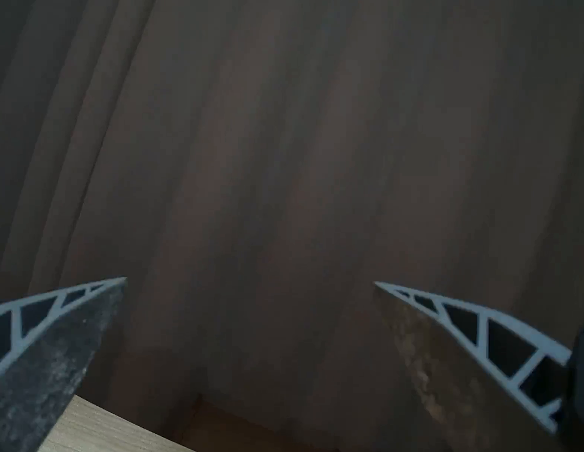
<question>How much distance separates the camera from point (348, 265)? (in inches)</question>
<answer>34.1</answer>
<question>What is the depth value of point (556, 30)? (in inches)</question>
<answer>29.6</answer>
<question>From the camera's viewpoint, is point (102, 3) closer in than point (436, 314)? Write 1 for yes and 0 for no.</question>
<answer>0</answer>
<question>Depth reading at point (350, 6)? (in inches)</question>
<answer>31.7</answer>
